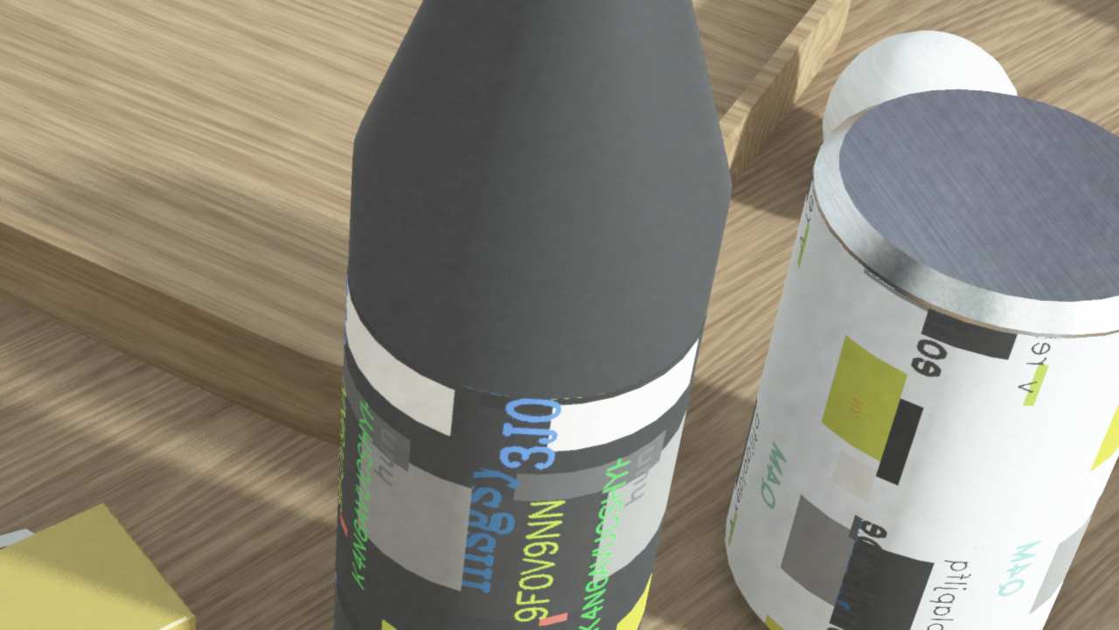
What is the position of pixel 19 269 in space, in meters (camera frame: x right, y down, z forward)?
(-0.132, -0.011, 0.443)

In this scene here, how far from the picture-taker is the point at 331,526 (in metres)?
0.408

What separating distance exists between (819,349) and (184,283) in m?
0.184

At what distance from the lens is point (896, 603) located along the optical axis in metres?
0.368

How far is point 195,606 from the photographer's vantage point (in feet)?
1.270

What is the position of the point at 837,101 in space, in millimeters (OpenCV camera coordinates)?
(76, -58, 496)

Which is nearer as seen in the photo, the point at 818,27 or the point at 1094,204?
the point at 1094,204

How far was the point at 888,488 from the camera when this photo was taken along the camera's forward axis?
1.150 ft

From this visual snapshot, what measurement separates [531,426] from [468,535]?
0.091ft

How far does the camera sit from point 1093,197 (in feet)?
1.131

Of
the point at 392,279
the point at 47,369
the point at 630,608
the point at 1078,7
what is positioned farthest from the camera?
the point at 1078,7

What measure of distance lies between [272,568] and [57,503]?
0.168 feet

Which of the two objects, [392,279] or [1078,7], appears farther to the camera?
[1078,7]

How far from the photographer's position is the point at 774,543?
381 mm

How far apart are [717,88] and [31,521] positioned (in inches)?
9.94

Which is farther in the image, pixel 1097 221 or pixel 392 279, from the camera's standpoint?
pixel 1097 221

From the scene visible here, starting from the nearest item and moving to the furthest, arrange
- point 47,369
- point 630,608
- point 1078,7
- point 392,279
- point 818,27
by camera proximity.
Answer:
point 392,279 → point 630,608 → point 47,369 → point 818,27 → point 1078,7

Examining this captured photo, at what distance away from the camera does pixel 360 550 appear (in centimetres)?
32.1

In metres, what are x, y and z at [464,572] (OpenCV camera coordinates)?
(-0.016, 0.043, 0.306)

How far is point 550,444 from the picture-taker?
0.938 feet

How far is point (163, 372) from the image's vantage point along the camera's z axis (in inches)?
17.31

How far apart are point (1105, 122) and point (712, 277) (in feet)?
1.047

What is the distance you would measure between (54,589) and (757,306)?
8.28 inches
